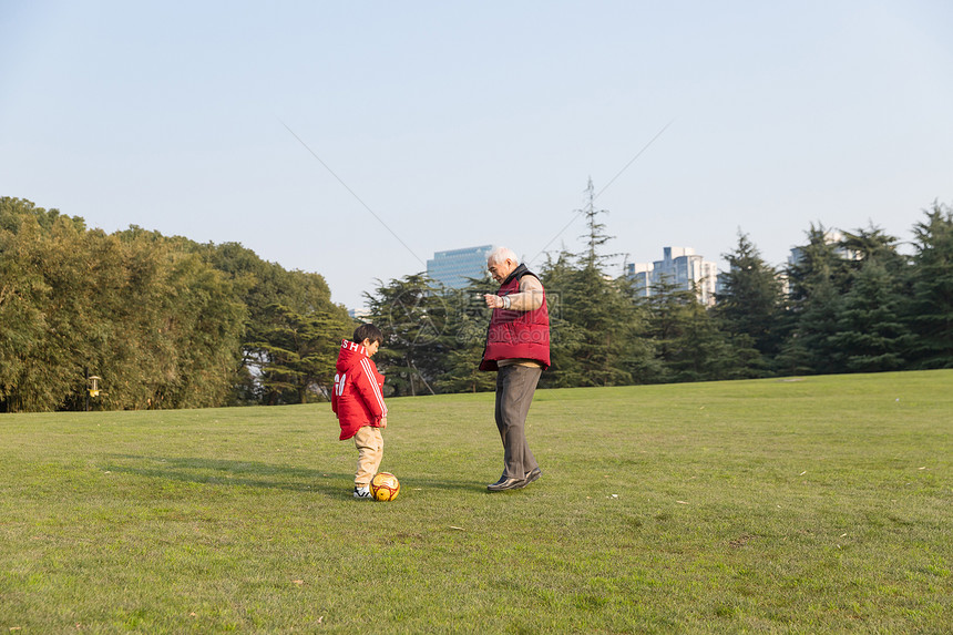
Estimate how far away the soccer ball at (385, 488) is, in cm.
585.9
